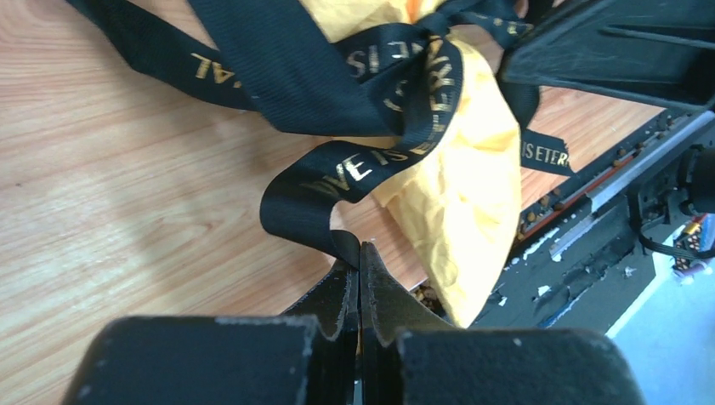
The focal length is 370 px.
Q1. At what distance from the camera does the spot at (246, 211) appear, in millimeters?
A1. ~156 mm.

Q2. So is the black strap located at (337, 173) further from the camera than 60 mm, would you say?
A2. Yes.

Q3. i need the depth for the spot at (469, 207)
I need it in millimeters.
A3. ~148 mm.

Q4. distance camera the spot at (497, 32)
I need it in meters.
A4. ~0.141 m.

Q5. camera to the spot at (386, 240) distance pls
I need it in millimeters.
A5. ~193 mm.

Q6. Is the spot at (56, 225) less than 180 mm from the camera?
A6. Yes.

